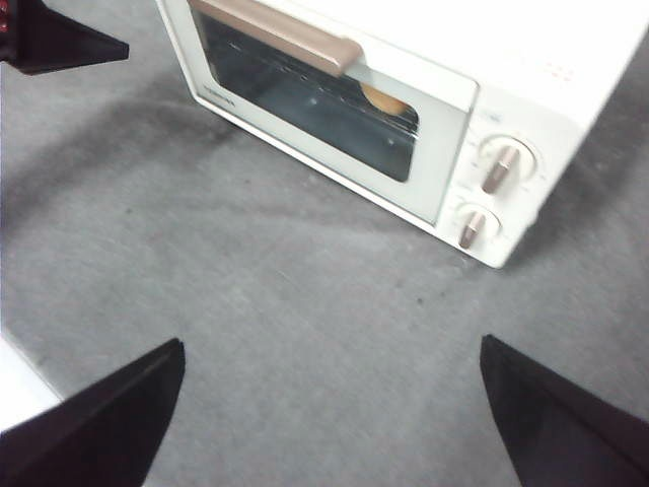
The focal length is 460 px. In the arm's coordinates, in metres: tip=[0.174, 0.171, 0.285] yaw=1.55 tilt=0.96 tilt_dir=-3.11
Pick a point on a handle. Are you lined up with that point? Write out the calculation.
Handle: pixel (330, 53)
Spot straight below the gripper: (356, 477)
Error right in the image ≈ -0.007 m
Error up in the image ≈ 0.215 m
Image right, in the arm's axes = (cos(yaw), sin(yaw)) = (cos(1.55), sin(1.55)) = (0.021, 1.000)
Image up, in the arm's axes = (-sin(yaw), cos(yaw)) = (-1.000, 0.021)
Move = error right × image right + error up × image up = -0.007 × (0.021, 1.000) + 0.215 × (-1.000, 0.021) = (-0.215, -0.002) m
Target = tip + move = (0.174, 0.171) + (-0.215, -0.002) = (-0.041, 0.169) m
Length of the move = √((-0.215)² + (-0.002)²) = 0.215 m
Lined up (within 0.02 m)? 0.215 ≥ 0.02, so no
